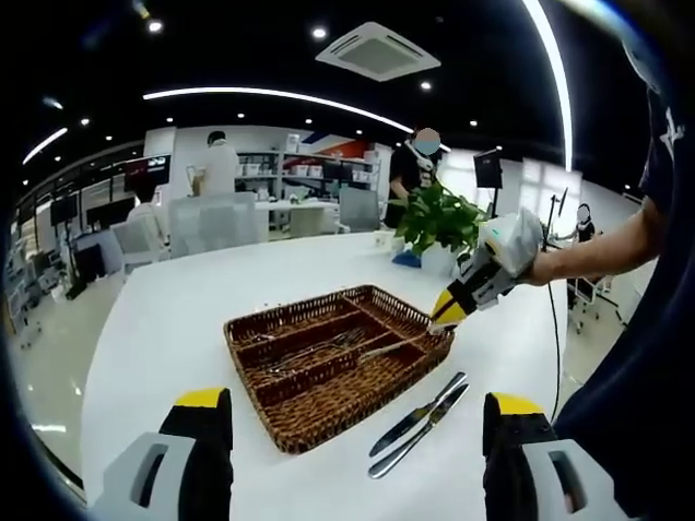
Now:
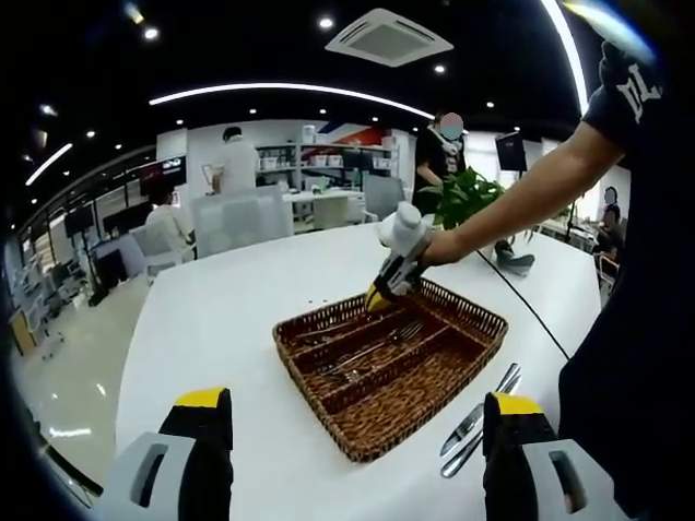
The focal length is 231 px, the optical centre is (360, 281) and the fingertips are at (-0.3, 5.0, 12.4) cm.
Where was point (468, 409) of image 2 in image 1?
[404, 413]
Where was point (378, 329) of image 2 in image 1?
[322, 331]
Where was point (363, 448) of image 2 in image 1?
[292, 440]
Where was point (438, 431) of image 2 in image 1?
[371, 432]
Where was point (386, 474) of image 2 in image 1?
[317, 468]
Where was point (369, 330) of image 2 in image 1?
[313, 331]
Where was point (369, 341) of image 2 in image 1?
[314, 342]
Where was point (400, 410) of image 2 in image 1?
[332, 408]
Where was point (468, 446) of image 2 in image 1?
[401, 448]
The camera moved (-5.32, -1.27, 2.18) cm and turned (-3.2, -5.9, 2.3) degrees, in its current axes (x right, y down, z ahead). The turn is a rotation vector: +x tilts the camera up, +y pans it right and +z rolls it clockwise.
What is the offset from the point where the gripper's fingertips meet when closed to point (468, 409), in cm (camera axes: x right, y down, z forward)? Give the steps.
Same point in image 1: (404, 413)
Lens distortion: too large to triangulate
Estimated depth ≈ 25.9 cm
Right of the camera ≈ 15.0 cm
Down from the camera ≈ 17.7 cm
Offset = (right, down, depth) − fingertips = (15.0, 17.7, 25.9) − (-0.3, 5.0, 12.4) = (15.3, 12.7, 13.5) cm
Between the fingers? no
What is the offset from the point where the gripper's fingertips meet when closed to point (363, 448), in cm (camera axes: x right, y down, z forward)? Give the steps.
Same point in image 1: (292, 440)
Lens distortion: too large to triangulate
Estimated depth ≈ 18.1 cm
Right of the camera ≈ 0.3 cm
Down from the camera ≈ 16.1 cm
Offset = (right, down, depth) − fingertips = (0.3, 16.1, 18.1) − (-0.3, 5.0, 12.4) = (0.6, 11.1, 5.7) cm
Between the fingers? no
